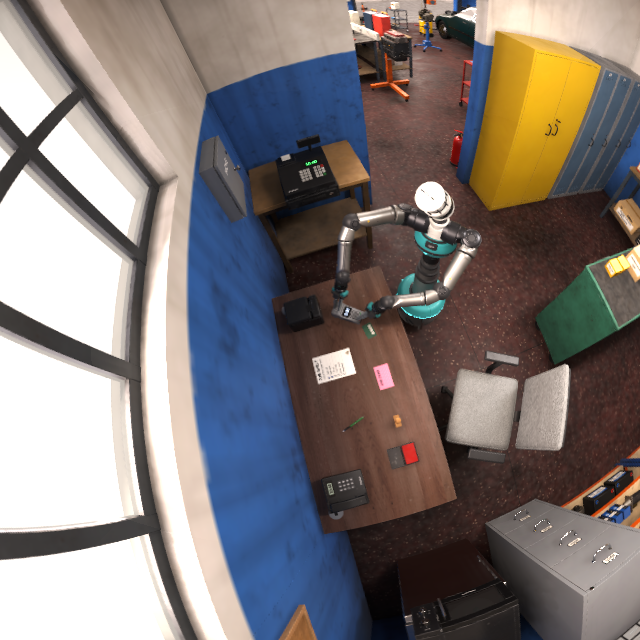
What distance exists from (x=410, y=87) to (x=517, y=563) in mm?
6231

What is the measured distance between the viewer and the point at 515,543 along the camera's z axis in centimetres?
110.1

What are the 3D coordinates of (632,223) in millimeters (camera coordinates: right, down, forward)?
(3580, -1105, 1825)

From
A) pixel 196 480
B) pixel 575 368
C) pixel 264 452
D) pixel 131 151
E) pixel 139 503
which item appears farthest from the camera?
pixel 575 368

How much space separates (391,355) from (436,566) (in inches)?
57.30

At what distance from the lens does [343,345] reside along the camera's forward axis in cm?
159.7

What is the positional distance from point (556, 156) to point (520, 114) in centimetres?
87.2

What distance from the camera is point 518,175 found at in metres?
2.125

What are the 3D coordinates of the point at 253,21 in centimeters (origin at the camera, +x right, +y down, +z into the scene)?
(-40.1, -179.8, 106.9)

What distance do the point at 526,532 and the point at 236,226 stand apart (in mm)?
2550

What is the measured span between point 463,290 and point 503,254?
63.2 cm

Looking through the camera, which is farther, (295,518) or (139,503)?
(295,518)

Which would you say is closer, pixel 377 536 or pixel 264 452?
pixel 264 452

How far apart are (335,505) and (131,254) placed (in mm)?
1320

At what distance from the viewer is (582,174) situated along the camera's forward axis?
2121 millimetres

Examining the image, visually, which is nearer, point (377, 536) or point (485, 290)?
point (377, 536)

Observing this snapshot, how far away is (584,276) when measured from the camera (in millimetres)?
1296

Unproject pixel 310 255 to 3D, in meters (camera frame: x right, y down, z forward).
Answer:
(-0.091, -0.618, 2.759)

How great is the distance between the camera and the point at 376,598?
59.29 inches

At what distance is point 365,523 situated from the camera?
121.3cm

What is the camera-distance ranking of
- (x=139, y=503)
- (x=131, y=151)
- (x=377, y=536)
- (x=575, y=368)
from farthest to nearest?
(x=575, y=368)
(x=377, y=536)
(x=131, y=151)
(x=139, y=503)

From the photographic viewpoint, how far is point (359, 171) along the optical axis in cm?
189.5

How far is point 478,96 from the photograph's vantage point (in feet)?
5.786
